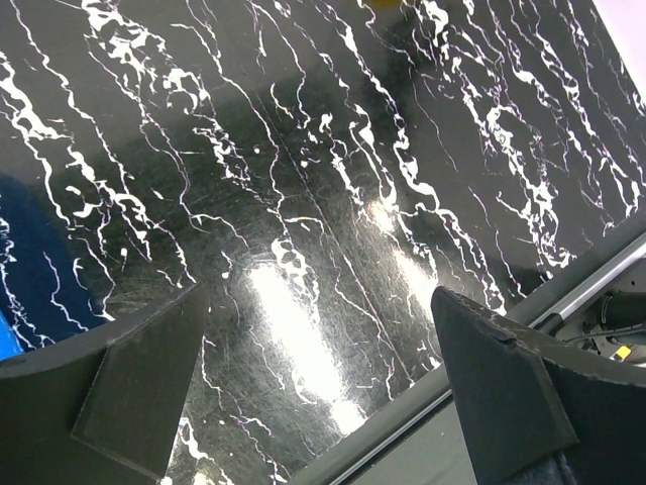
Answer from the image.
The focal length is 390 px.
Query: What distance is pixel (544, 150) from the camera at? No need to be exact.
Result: The camera is 498 millimetres from pixel (544, 150).
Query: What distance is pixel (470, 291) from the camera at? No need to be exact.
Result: The camera is 445 millimetres from pixel (470, 291).
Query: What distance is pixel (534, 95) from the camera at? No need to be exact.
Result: The camera is 504 millimetres from pixel (534, 95).
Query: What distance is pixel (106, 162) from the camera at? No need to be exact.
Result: The camera is 350 millimetres from pixel (106, 162).
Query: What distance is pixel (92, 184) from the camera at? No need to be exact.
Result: The camera is 345 millimetres from pixel (92, 184).
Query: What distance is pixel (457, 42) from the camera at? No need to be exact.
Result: The camera is 477 millimetres from pixel (457, 42).
